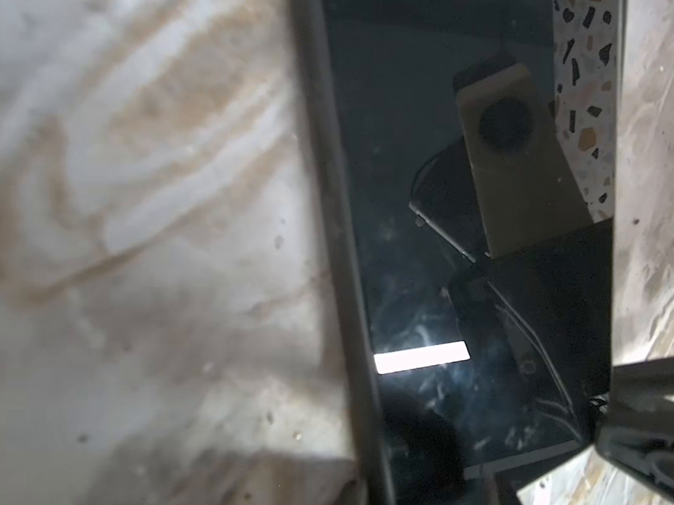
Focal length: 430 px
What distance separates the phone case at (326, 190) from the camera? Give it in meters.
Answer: 0.082 meters
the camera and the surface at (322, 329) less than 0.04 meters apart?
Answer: nope
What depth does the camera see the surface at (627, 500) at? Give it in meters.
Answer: 0.164 meters
